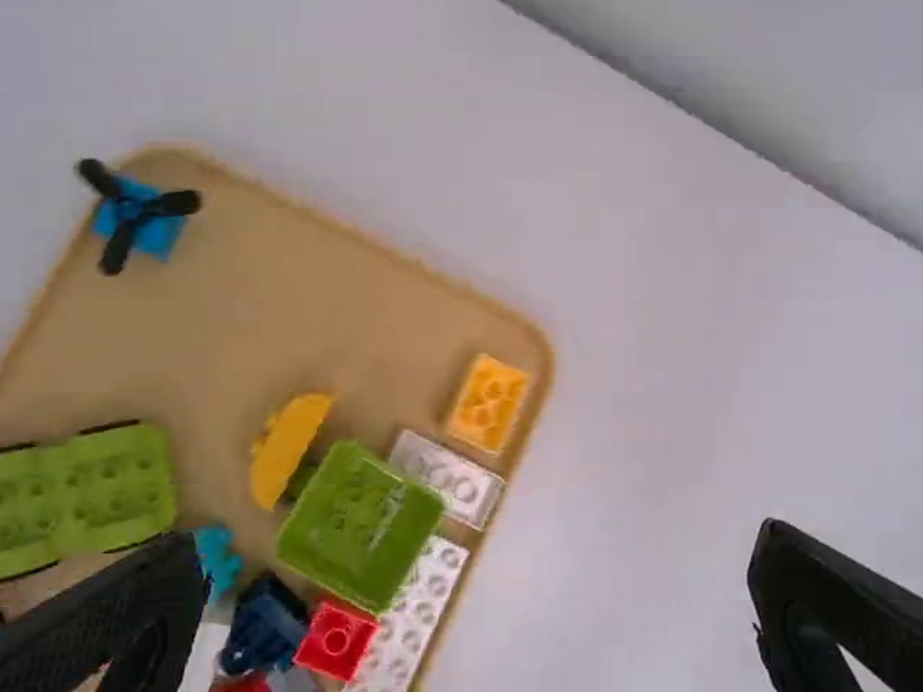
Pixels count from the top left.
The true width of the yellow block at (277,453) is 2 centimeters.
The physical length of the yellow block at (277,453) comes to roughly 6 centimeters.
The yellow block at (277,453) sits 28 centimeters from the camera.
